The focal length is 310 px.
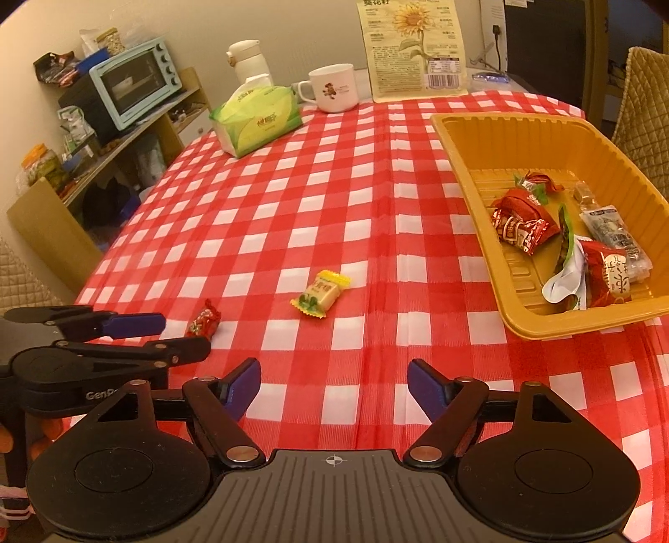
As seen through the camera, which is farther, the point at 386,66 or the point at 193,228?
the point at 386,66

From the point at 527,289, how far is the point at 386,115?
0.38m

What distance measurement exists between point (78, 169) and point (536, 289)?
122.7 centimetres

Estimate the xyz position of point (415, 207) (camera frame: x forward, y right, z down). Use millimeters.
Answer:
(300, 82, -81)

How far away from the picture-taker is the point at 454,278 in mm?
240

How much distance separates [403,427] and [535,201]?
22.9 cm

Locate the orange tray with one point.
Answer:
[473,183]

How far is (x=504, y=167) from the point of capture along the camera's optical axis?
1.023 ft

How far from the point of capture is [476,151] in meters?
0.31

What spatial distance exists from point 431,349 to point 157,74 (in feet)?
4.81

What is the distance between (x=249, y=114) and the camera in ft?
1.45

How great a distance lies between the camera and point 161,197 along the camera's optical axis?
0.48 metres

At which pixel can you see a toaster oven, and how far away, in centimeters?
(129, 84), 83.9 centimeters

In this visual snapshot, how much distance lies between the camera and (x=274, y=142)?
489 mm

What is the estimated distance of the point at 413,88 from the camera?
494 mm

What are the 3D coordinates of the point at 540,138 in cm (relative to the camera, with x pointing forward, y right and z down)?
(27.9, 24.5, -17.7)

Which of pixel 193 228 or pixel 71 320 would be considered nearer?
pixel 71 320

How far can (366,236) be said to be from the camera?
0.950 ft

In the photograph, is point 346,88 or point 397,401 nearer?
point 397,401
